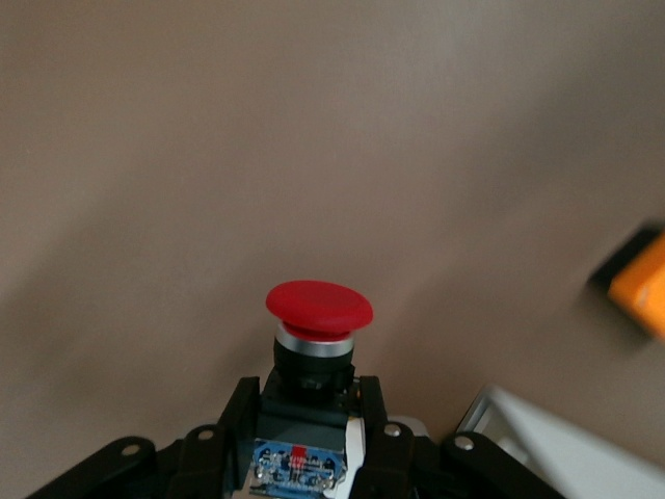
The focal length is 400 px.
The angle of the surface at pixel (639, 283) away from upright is 5°.
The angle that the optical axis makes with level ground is 79°.
